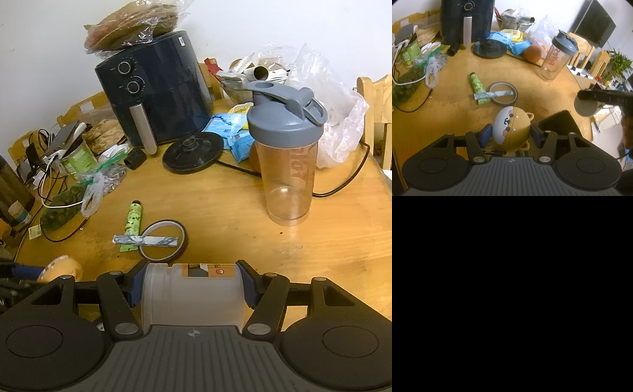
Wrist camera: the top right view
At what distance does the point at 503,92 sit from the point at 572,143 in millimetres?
196

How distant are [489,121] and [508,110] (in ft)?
0.279

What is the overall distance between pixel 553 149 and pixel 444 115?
213 mm

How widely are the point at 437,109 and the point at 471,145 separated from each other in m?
0.172

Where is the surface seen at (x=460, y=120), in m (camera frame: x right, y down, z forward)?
(-0.111, 0.040, 0.174)

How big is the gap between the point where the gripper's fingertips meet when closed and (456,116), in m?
0.131

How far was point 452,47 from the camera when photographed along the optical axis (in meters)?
0.254

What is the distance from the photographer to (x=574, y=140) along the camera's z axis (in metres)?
0.069

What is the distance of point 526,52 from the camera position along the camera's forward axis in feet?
1.074

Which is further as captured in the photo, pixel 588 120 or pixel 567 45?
pixel 588 120

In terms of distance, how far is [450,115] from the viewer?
6.73 inches

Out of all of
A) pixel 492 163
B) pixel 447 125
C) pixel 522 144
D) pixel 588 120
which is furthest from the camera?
pixel 588 120

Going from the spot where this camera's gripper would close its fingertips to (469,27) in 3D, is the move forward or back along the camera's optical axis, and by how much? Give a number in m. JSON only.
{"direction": "forward", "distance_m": 0.095}

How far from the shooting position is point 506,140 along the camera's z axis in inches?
4.21

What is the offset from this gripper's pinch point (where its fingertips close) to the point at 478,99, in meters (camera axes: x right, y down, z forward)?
(-0.077, -0.040, 0.073)

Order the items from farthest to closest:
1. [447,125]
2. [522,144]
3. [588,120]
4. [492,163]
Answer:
[588,120] > [447,125] > [522,144] > [492,163]

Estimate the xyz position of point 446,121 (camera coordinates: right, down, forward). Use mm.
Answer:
(-144, 43, 161)

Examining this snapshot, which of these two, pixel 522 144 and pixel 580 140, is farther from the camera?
pixel 522 144

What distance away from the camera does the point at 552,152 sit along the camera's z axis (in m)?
0.059

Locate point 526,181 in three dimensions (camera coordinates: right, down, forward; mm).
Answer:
(8, 44, 37)

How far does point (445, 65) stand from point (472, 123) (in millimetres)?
232

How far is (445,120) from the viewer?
0.162m

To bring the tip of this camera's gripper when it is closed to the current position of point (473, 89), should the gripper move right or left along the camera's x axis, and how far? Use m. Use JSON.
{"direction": "left", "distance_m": 0.097}

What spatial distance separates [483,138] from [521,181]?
0.209ft

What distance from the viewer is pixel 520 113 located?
12.4cm

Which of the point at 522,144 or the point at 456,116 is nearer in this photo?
the point at 522,144

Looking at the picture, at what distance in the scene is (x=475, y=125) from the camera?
0.179 m
